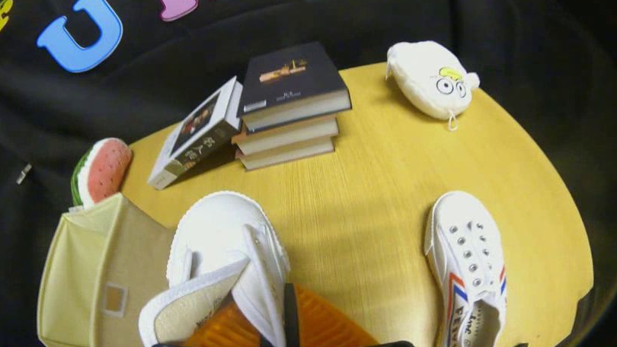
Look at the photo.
the spot at pixel (157, 80) depth value: 60.8 centimetres
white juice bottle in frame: No
the desk at (375, 210) distance from viewpoint: 33.0 centimetres
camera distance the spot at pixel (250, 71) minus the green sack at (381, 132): Not visible
